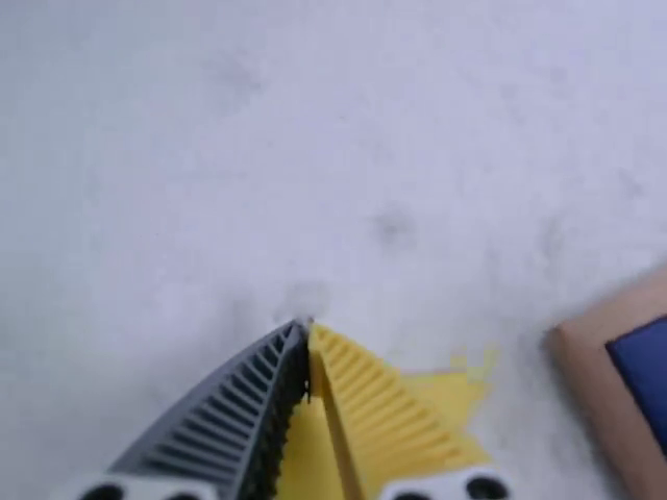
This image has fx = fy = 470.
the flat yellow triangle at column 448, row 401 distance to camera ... 5.6 inches
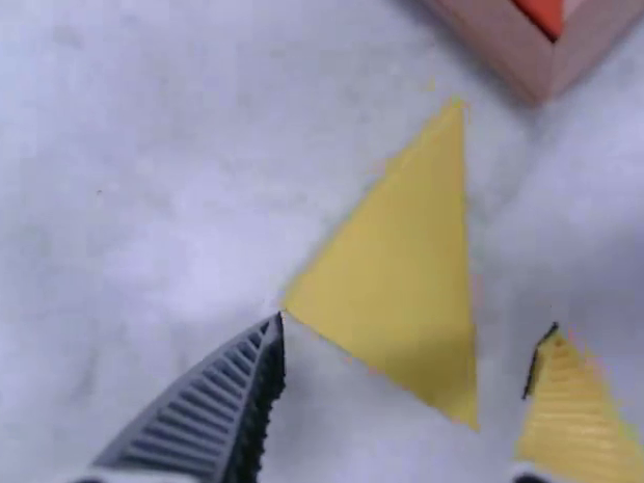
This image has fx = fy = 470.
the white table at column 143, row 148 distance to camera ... 4.7 inches
